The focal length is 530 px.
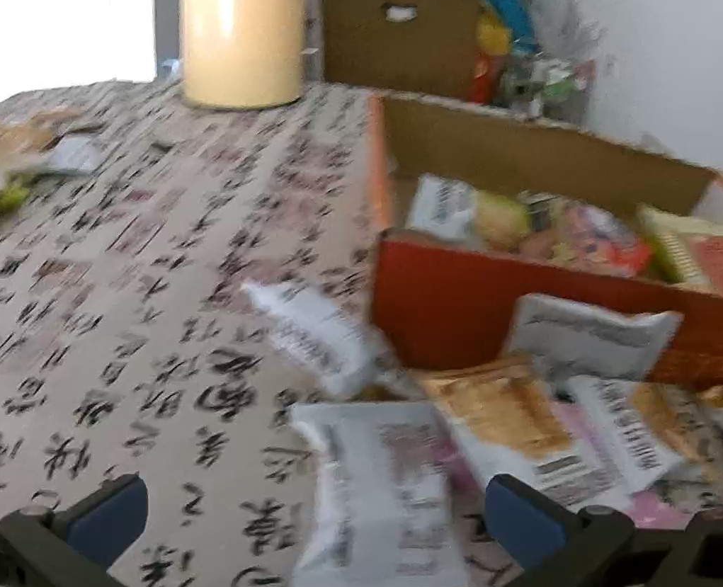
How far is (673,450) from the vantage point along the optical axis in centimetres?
20.0

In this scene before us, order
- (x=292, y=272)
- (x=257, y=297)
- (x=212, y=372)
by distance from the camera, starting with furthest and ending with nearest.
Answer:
1. (x=292, y=272)
2. (x=212, y=372)
3. (x=257, y=297)

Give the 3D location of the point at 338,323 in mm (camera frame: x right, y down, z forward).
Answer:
(-8, 11, 198)

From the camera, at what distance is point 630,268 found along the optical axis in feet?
1.009

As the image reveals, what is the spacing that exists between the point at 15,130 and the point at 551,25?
2638 mm

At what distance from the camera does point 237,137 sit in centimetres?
47.8

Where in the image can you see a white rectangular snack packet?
(377, 499)

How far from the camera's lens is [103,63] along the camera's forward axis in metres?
2.448

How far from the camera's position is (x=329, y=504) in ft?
0.575

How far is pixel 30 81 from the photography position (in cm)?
246.9

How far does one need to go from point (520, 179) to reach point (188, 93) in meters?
0.377

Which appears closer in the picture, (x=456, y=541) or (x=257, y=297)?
(x=456, y=541)

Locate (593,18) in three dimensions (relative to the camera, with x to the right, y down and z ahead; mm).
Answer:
(975, -1157, 1837)

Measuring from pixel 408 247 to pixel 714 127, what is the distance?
134.1cm

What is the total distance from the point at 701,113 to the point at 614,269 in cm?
125.3

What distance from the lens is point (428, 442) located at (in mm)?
199

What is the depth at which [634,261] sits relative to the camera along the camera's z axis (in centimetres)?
31.9
